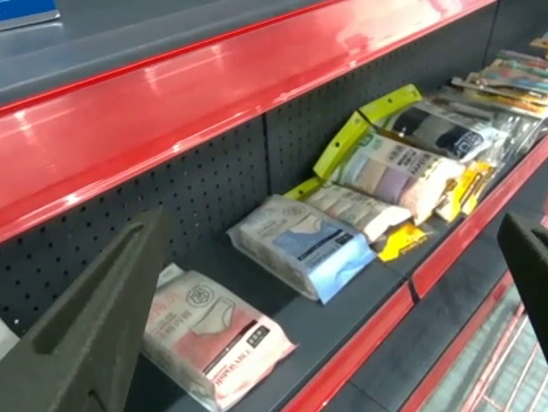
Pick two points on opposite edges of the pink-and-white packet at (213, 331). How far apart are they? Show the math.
True span ~ 12.5 cm
Opposite edges: (172, 380), (241, 299)
Apparent span = sqrt((241 - 172)**2 + (380 - 299)**2) = 106 px
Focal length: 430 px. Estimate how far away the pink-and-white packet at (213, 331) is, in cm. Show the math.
Distance = focal length * true span / apparent span = 430 * 12.5 / 106 = 50.7 cm
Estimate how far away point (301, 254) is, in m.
0.607
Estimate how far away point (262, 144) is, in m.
0.718
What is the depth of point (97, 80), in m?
0.162
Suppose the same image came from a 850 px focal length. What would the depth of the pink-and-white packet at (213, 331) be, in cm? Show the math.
Distance = focal length * true span / apparent span = 850 * 12.5 / 106 = 100.2 cm
